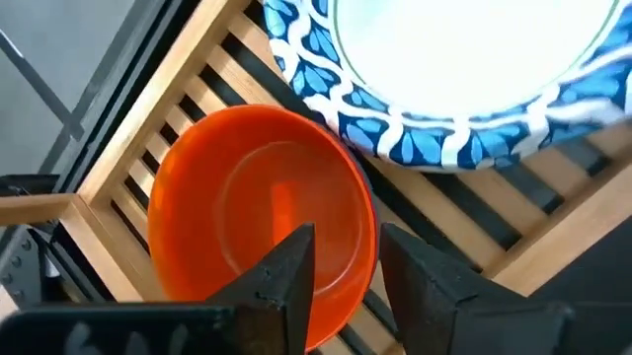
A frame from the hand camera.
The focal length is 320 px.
Range to the patterned bowl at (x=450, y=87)?
Estimated at 16.9 centimeters.
Compute the lateral displacement of the patterned bowl from the center of the fingertips.
Around 6.0 centimeters right.
